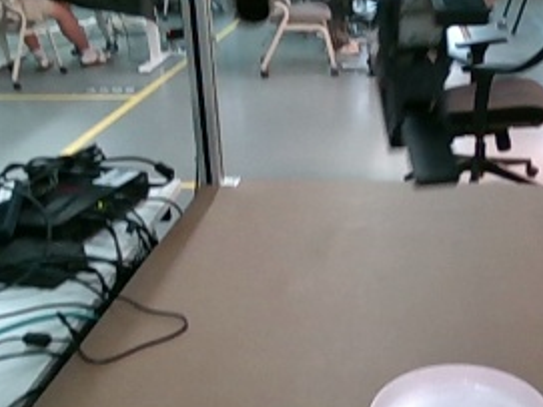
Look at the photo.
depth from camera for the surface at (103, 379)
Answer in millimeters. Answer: 945 millimeters
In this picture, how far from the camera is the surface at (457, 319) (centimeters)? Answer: 100.2 centimeters
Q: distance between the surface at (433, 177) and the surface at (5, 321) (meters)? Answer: 0.834 meters
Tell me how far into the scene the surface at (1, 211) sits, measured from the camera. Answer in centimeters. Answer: 135.8 centimeters
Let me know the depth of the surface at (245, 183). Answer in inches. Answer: 61.8 inches
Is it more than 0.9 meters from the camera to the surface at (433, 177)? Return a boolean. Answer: false
